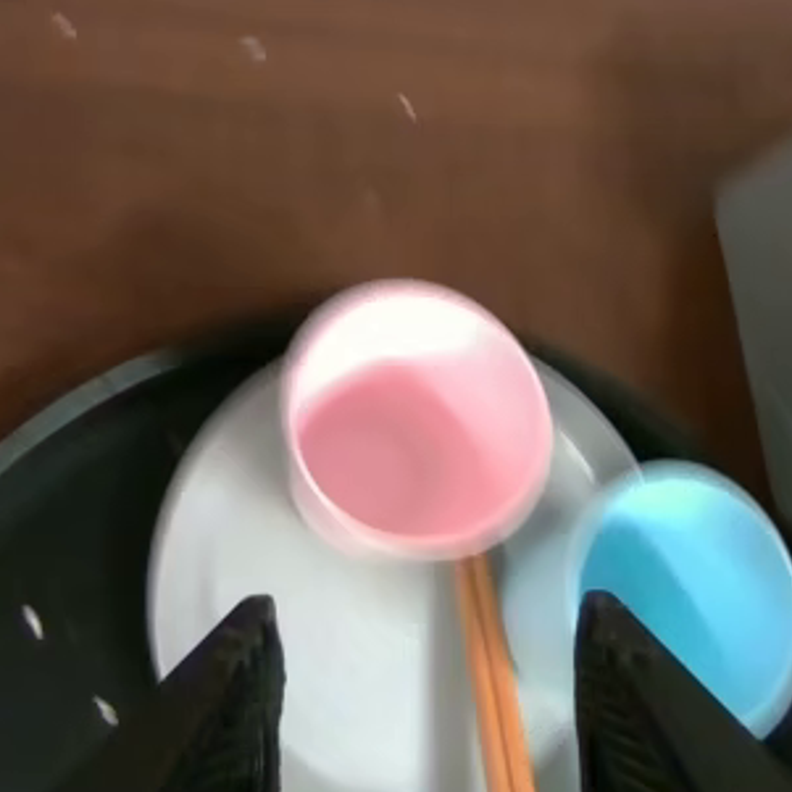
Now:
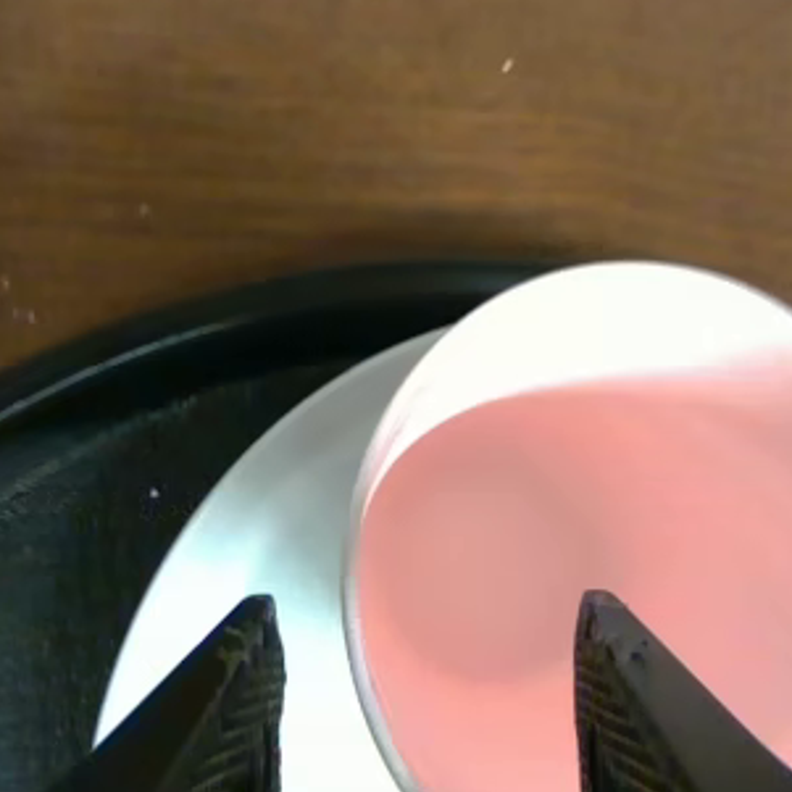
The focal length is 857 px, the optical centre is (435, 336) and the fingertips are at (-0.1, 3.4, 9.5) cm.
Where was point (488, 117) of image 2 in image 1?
[362, 230]
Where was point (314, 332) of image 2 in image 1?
[264, 344]
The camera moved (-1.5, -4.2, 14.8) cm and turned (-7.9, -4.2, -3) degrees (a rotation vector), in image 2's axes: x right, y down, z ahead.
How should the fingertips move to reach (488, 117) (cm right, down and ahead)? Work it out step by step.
Same point in image 1: (362, 230)
Lens distortion: small
Without the rotation = (362, 230) rotated by (7.9, 4.2, 3) degrees = (433, 106)
Disparity in x = 433 - 488 = -55 px
Pixels from centre = 433 - 435 = -2 px
Depth = (focal length * move right - pixels from centre * move ahead) / disparity = (857 * (-1.5) - (-2) * 14.8) / (-55) = (-1285.5 - (-29.6)) / (-55) = -1255.9 / (-55) = 22.8 cm
Right of the camera = (x - centre x) * depth / focal length = (488 - 435) * 22.8 / 857 = 1.4 cm
Down from the camera = (y - centre y) * depth / focal length = (117 - 336) * 22.8 / 857 = -5.8 cm
From the fingertips = (right, down, depth) - fingertips = (1.4, -5.8, 22.8) - (-0.1, 3.4, 9.5) = (1.5, -9.2, 13.3) cm
Between the fingers? no
